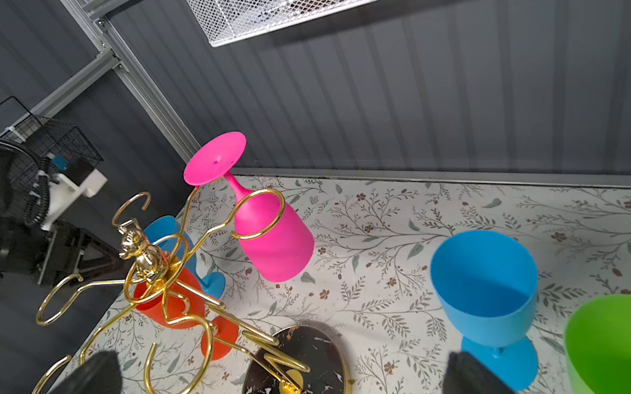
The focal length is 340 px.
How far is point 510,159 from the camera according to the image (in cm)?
58.8

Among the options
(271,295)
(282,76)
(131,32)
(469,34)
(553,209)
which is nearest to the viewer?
(469,34)

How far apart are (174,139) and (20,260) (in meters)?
0.604

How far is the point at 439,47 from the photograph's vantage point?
0.490 m

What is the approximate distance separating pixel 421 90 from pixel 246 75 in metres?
0.345

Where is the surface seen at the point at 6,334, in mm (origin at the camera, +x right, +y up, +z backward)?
(-620, -257, -645)

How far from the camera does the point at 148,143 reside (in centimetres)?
86.7

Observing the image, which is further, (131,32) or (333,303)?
(131,32)

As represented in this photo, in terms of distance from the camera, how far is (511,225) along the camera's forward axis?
1.715 ft

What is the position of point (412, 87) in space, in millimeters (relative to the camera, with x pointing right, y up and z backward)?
(150, 166, -555)

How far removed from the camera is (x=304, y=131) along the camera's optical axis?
0.740 m

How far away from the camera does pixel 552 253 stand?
0.477 metres

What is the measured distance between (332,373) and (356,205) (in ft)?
0.941

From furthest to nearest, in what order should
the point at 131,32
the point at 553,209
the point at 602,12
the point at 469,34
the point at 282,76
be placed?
the point at 131,32
the point at 282,76
the point at 553,209
the point at 469,34
the point at 602,12

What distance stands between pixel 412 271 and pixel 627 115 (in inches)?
12.89

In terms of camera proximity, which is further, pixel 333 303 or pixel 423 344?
pixel 333 303

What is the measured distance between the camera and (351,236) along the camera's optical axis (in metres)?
0.619

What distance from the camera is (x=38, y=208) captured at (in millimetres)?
370

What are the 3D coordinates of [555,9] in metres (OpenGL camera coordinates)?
(0.271, 0.201, -0.409)

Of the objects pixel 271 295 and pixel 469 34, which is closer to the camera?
pixel 469 34

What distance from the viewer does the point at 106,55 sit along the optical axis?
2.417 feet

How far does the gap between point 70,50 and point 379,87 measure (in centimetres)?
67.1

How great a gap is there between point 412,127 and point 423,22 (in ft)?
0.595
